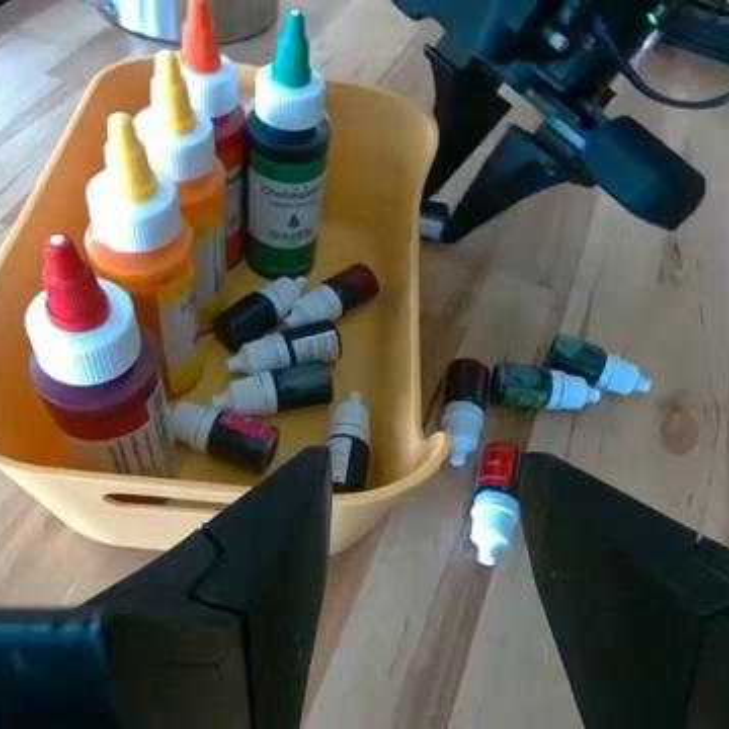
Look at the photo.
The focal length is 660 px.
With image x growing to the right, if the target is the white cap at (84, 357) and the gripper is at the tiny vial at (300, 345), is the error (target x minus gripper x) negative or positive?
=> negative
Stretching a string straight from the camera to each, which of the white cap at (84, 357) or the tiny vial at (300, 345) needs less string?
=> the white cap
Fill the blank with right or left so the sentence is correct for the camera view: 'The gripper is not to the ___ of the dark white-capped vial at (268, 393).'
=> left
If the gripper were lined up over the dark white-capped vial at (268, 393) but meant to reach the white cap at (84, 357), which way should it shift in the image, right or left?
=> left
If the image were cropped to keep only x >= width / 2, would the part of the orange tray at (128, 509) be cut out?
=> yes
